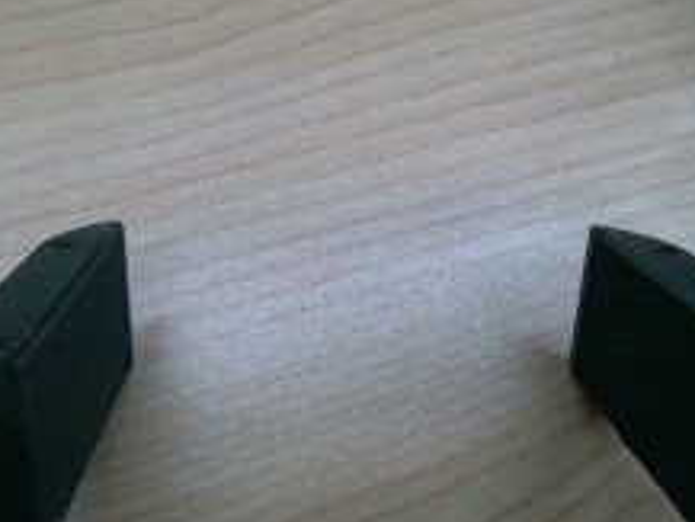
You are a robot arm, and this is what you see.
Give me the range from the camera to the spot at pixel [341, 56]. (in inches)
5.5 in
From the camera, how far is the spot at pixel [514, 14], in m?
0.148 m
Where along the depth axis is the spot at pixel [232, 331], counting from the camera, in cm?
11.2 cm
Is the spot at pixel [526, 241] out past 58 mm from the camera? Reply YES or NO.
YES
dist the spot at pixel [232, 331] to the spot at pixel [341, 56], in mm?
62 mm
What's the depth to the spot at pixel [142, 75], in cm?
13.3 cm
